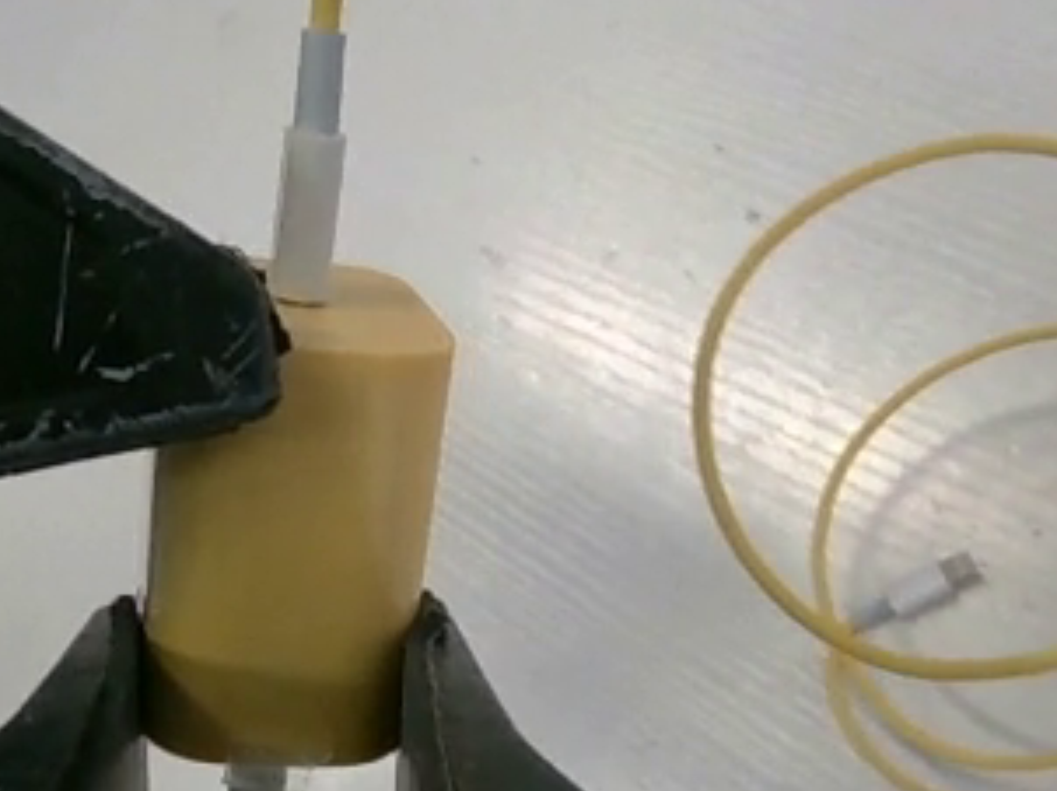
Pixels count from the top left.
The physical width of the yellow plug block comes out to 26 mm.
The camera is separated from the yellow plug block by 125 mm.
Judging from the image, the yellow plug block is about 43 mm long.
